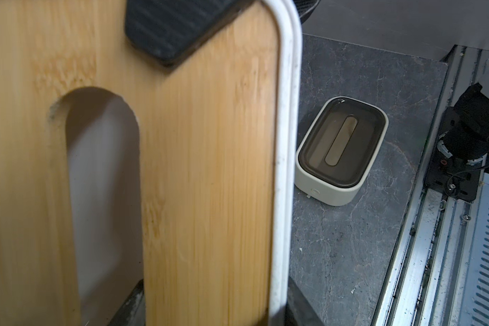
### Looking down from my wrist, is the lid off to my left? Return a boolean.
false

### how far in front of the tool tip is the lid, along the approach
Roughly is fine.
The remaining forward travel before the fingers are even with the lid is 347 millimetres.

